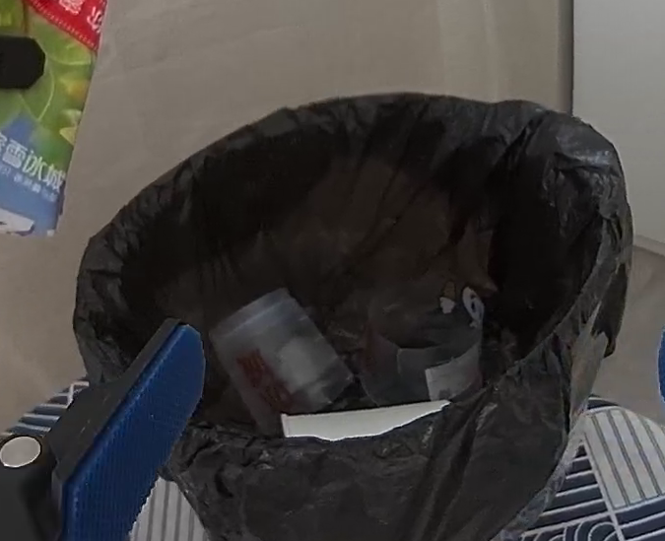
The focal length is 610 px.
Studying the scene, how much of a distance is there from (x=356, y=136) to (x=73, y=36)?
0.192m

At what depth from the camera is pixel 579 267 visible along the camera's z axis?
0.783 feet

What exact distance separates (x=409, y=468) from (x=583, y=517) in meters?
0.198

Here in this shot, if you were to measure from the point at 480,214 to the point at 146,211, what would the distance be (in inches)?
7.39

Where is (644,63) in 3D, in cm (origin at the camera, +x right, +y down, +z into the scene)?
(66.0, -42.5, 110.9)

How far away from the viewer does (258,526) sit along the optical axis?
20.2 centimetres

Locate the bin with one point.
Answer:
[366,323]

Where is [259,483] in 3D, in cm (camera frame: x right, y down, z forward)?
(-2.5, 6.9, 18.8)

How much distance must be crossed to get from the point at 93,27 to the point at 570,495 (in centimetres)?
34.7

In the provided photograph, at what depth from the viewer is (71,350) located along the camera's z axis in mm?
676

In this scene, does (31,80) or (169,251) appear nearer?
(31,80)

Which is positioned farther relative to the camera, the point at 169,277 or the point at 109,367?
the point at 169,277

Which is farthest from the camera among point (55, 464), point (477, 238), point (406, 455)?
point (477, 238)

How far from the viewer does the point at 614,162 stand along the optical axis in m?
0.245

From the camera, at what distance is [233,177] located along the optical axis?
0.356 metres

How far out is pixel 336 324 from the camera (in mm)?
428

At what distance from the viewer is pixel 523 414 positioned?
0.190 m

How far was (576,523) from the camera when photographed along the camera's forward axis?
1.019 ft
